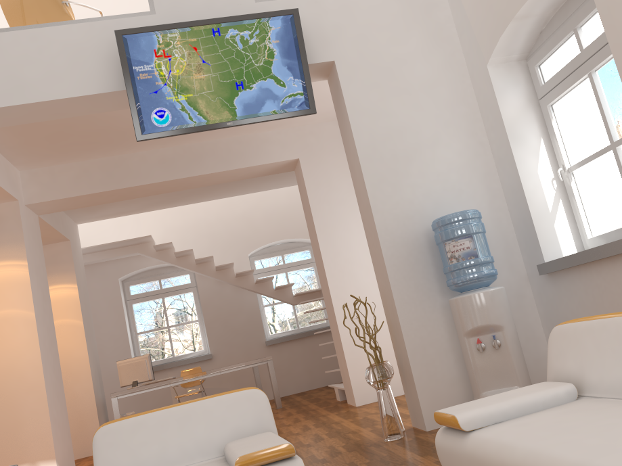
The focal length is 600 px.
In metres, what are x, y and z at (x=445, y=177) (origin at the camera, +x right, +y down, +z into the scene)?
(1.08, -0.45, 4.83)

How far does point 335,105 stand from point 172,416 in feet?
9.97

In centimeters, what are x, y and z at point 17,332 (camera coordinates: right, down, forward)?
(-303, 103, 626)

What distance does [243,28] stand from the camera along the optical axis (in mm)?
4592

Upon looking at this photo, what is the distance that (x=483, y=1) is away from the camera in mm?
4614

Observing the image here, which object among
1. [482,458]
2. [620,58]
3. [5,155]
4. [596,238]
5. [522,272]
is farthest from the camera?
[5,155]

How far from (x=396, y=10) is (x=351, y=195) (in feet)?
8.62

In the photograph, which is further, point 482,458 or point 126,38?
point 126,38

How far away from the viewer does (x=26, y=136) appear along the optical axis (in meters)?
5.97

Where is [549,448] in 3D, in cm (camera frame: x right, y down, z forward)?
(72, 65, 179)

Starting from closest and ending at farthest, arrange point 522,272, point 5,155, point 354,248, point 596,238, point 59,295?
point 596,238, point 522,272, point 5,155, point 354,248, point 59,295

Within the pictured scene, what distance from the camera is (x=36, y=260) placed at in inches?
266

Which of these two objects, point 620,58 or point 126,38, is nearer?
point 620,58

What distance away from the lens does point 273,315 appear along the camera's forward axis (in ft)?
42.2

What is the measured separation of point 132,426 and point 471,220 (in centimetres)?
265

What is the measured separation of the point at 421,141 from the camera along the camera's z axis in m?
4.87

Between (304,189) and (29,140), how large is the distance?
3.05 meters

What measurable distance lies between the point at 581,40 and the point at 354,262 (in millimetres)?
3686

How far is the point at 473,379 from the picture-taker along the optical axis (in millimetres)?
4230

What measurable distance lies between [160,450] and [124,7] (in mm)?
3449

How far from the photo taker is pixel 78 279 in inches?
343

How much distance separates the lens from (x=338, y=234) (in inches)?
282

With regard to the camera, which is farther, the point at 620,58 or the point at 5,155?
the point at 5,155
